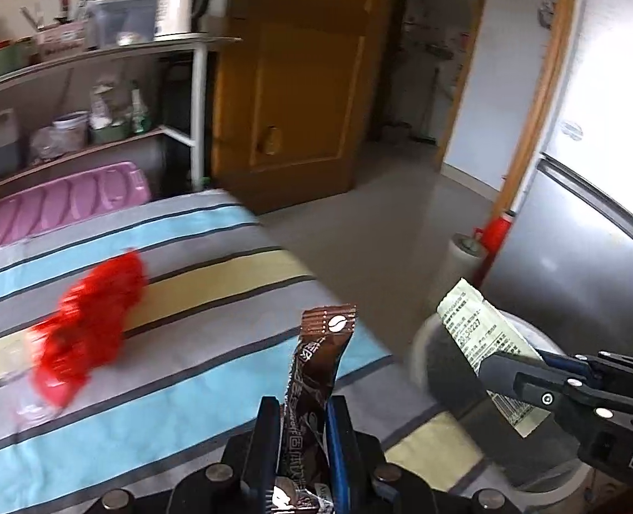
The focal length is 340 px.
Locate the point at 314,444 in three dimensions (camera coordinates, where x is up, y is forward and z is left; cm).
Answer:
(-5.8, 9.4, 0.0)

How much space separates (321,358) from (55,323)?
0.158m

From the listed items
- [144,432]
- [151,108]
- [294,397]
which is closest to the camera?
[294,397]

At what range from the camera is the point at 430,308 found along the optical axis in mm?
1116

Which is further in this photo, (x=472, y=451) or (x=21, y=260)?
(x=21, y=260)

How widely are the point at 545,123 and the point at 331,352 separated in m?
1.302

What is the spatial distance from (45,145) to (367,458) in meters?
1.205

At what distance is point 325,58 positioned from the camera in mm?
1214

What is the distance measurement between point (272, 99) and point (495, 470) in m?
1.265

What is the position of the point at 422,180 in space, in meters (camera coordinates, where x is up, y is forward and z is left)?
(0.549, 2.262, -0.725)

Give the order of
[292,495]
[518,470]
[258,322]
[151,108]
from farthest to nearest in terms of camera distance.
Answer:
1. [151,108]
2. [518,470]
3. [258,322]
4. [292,495]

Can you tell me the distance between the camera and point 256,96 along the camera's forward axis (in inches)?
44.03

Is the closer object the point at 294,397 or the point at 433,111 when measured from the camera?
the point at 294,397

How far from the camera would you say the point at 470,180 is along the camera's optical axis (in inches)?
93.67

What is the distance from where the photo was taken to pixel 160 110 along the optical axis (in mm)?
1111

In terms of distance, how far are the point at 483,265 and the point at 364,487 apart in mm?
1034

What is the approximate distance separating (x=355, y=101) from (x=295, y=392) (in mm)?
1568

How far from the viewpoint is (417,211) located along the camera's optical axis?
1.783m

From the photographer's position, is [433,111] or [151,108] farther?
[433,111]

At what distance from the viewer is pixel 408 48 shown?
2743 millimetres

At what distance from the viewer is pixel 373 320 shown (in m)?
1.022

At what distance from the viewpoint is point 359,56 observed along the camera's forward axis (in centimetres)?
131.7

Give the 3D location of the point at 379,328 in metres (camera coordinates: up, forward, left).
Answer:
(-0.210, 1.000, -0.190)
